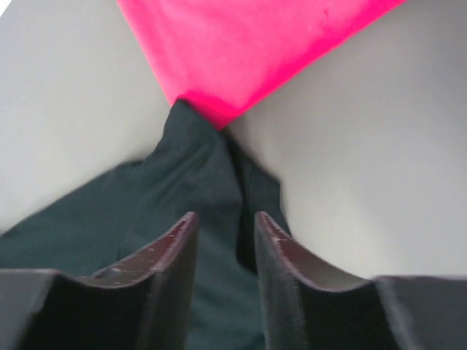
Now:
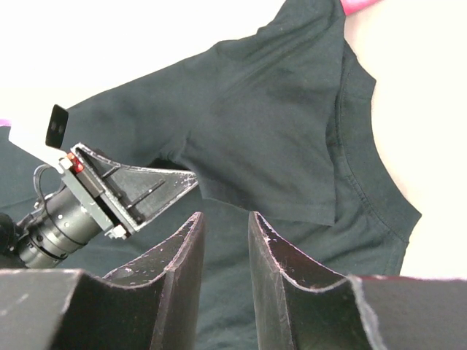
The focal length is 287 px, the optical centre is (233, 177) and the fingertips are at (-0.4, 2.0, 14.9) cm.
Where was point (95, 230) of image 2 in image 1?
out of view
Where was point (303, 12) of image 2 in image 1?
[181, 140]
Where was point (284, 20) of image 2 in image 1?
[167, 147]
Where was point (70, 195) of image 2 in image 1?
out of view
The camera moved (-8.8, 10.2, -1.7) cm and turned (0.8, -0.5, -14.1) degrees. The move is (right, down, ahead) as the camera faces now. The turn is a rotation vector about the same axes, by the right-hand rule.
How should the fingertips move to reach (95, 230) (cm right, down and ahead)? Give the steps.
In image 1: out of view, so can't triangulate
Estimated depth: about 28.1 cm
Right of the camera: about -13.7 cm
Down from the camera: about 5.3 cm
Offset = (right, down, depth) - fingertips = (-13.7, 5.3, 28.1) - (-0.4, 2.0, 14.9) = (-13.3, 3.3, 13.2) cm
Between the fingers? no
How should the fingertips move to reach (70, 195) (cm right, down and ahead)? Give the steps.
In image 1: out of view, so can't triangulate
Estimated depth: about 26.9 cm
Right of the camera: about -15.5 cm
Down from the camera: about 1.7 cm
Offset = (right, down, depth) - fingertips = (-15.5, 1.7, 26.9) - (-0.4, 2.0, 14.9) = (-15.1, -0.3, 12.0) cm
Between the fingers? no
